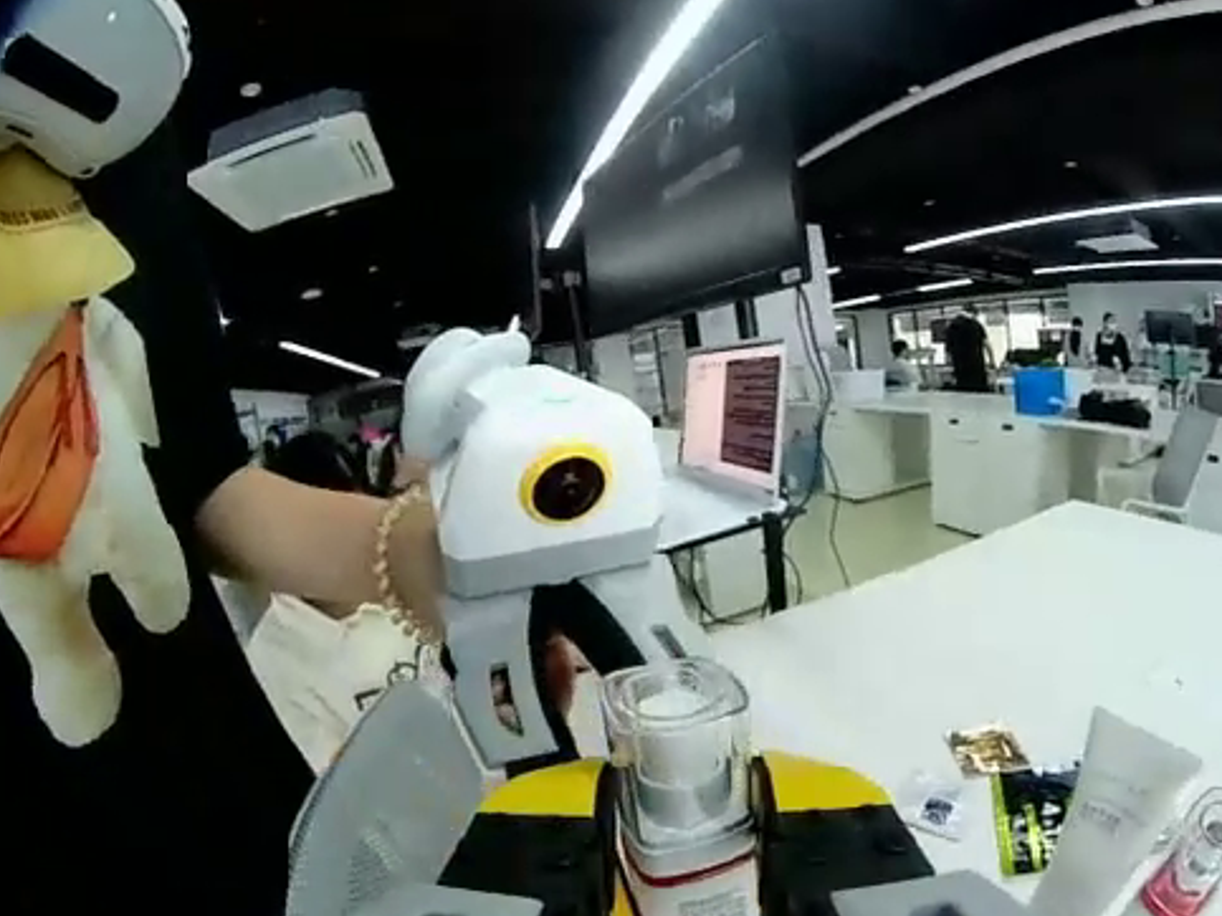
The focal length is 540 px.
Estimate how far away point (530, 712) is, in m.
0.149
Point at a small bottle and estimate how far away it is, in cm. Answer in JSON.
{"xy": [674, 714], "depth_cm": 9.9}
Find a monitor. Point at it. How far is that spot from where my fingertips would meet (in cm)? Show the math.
Where the fingertips would meet: pixel (729, 743), depth ≈ 12.8 cm
Monitor: pixel (734, 383), depth ≈ 84.7 cm
Ahead = object depth − fingertip depth = 84.7 − 12.8 = 71.9 cm
Right of the fingertips ≈ 6.9 cm
Down from the fingertips ≈ -28.6 cm
Total distance = √(ahead² + right² + down²) = √(71.9² + 6.9² + (-28.6)²) = 77.7 cm
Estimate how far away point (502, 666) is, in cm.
16.0
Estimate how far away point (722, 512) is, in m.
0.792
